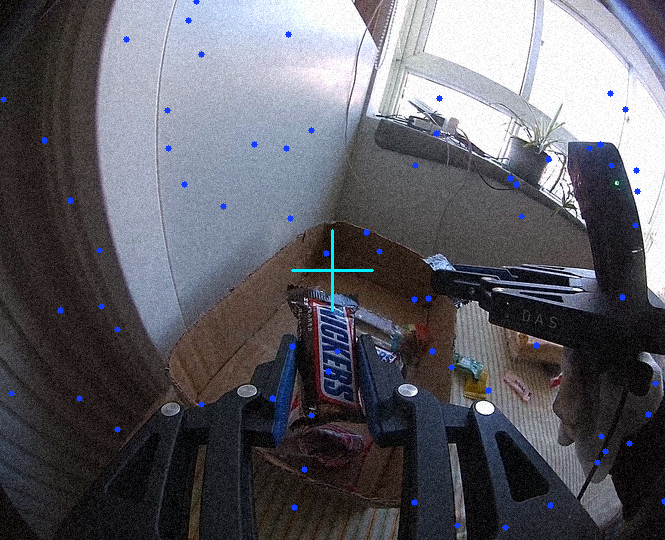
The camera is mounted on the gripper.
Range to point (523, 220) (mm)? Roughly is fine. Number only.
580
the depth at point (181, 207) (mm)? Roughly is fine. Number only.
141
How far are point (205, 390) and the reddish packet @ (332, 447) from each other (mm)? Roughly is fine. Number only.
106
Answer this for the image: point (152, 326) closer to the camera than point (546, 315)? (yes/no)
No.
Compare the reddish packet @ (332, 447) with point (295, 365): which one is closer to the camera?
point (295, 365)
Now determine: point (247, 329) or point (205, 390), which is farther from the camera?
point (247, 329)
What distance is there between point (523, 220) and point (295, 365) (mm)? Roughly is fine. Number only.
761
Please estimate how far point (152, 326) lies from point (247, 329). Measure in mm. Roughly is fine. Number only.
88
